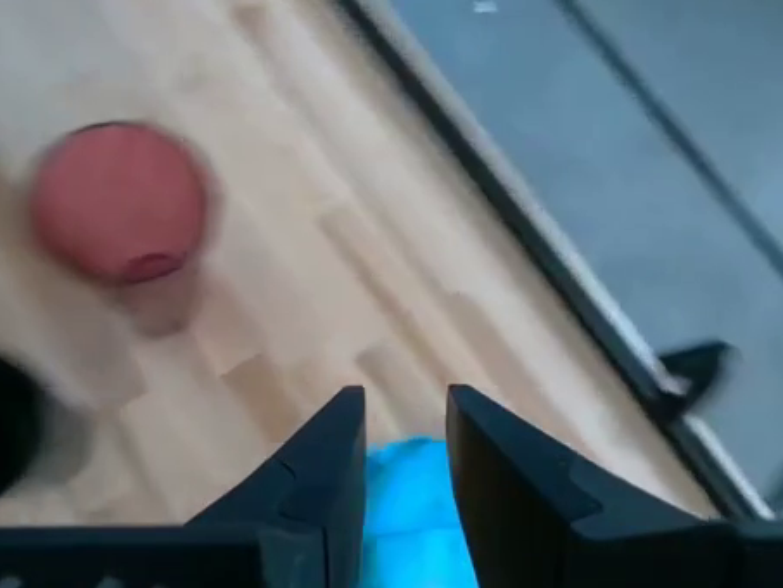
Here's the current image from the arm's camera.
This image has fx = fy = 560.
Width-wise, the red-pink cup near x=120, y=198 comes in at 8.5cm.
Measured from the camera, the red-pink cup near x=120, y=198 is 30.0cm away.
